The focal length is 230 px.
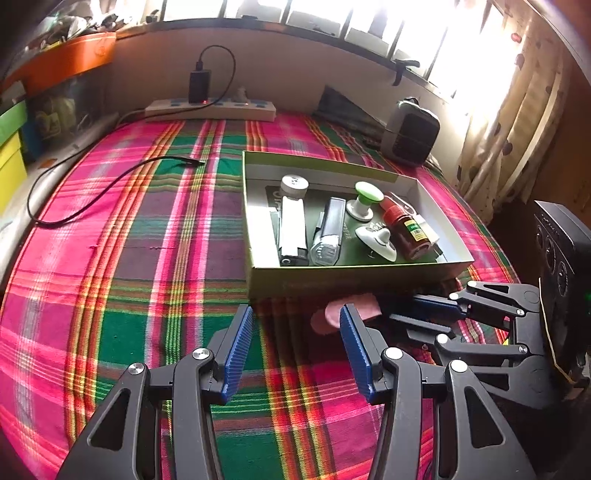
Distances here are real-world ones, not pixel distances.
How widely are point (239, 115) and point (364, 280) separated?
37.4 cm

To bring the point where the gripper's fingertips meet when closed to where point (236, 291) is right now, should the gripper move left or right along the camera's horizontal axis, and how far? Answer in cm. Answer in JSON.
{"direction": "left", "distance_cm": 4.0}

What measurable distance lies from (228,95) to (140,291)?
0.442 meters

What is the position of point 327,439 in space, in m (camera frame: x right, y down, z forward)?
(0.020, 0.113, 0.101)

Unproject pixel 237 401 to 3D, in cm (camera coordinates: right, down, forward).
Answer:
(-3.3, 8.7, 10.7)

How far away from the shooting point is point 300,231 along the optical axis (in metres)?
0.188

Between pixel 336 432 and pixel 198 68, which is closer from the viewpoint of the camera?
pixel 336 432

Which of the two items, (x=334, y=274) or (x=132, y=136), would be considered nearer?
(x=334, y=274)

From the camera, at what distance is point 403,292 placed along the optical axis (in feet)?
0.630

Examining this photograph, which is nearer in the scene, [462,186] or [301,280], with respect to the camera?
[301,280]

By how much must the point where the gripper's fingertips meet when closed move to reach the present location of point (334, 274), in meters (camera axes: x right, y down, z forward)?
(0.026, -0.020, 0.014)

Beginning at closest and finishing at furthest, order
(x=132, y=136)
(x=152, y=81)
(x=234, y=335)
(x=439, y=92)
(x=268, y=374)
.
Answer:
(x=234, y=335)
(x=268, y=374)
(x=132, y=136)
(x=152, y=81)
(x=439, y=92)

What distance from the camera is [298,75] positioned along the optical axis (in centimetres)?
40.6

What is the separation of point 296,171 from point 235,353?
20.6 centimetres

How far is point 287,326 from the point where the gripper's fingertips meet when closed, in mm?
23

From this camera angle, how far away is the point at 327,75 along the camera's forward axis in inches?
16.20

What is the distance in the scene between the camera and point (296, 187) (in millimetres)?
215

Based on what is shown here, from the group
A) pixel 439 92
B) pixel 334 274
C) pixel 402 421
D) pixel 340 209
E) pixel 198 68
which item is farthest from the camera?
pixel 439 92

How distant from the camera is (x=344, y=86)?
437 millimetres

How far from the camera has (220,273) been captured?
159 mm

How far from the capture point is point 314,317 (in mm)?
150

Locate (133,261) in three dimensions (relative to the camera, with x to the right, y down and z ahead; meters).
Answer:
(-0.125, 0.008, 0.144)

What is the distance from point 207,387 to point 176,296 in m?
0.091

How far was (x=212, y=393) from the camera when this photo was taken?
64mm

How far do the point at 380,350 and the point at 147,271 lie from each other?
0.159 metres

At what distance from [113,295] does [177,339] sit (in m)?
0.061

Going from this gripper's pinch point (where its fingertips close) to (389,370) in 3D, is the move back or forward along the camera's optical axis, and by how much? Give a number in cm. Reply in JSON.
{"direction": "back", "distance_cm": 6.0}
